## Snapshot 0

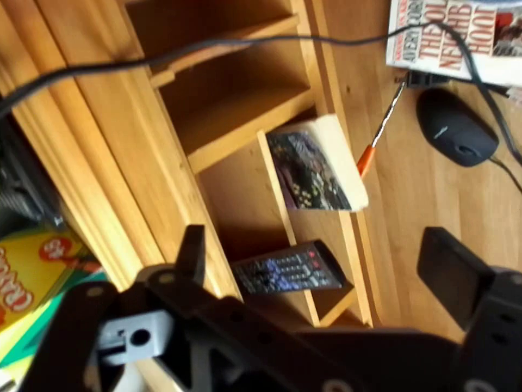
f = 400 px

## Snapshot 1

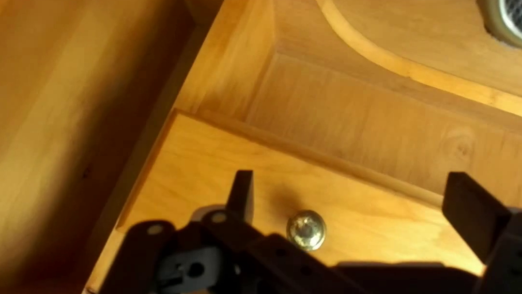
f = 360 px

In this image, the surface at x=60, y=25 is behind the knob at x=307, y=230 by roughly 6cm.
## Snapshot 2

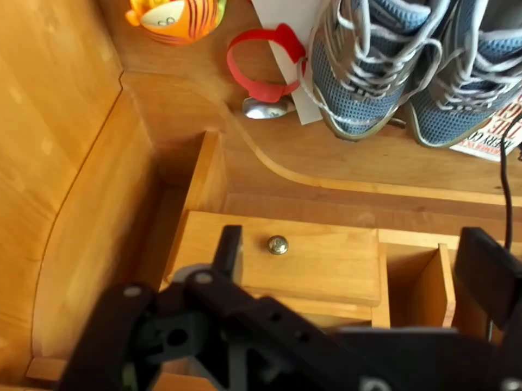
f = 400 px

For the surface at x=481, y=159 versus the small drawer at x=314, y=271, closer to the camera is the small drawer at x=314, y=271.
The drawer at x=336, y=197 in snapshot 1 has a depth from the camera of 21cm.
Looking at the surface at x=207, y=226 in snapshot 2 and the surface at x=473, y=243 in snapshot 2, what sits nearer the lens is the surface at x=473, y=243 in snapshot 2.
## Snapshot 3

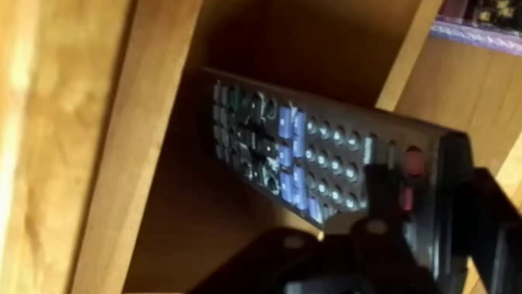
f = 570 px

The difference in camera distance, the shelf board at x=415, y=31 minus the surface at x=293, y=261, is 10cm.
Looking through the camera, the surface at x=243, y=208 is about 31cm away.
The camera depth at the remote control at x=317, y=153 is 21cm.
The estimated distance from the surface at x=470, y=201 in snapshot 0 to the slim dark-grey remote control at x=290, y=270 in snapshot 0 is 28cm.
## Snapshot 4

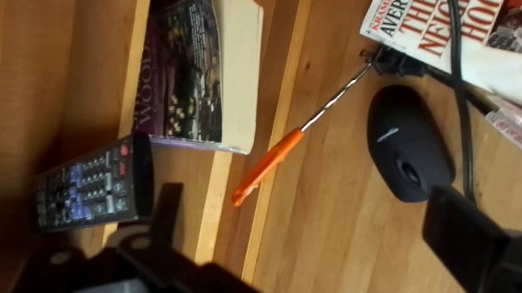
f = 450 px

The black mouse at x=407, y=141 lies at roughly 38cm from the camera.
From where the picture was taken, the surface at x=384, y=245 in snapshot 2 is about 43cm away.
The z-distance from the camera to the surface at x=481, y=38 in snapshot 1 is 28cm.
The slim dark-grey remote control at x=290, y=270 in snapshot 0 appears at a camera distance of 42cm.
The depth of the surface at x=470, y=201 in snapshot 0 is 54cm.
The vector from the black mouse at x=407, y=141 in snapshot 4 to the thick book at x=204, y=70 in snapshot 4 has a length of 18cm.
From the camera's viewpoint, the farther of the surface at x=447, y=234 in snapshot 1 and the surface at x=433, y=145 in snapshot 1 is the surface at x=433, y=145 in snapshot 1.
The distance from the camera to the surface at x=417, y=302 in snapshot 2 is 48cm.
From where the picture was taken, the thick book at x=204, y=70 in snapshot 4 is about 32cm away.
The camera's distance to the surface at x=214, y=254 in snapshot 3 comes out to 27cm.
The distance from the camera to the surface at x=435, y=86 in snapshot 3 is 31cm.
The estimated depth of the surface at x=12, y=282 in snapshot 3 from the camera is 14cm.
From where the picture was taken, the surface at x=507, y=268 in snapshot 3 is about 12cm away.
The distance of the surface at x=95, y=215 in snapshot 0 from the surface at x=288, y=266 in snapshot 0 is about 22cm.
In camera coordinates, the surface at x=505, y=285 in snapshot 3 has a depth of 13cm.
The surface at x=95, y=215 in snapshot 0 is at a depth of 25cm.
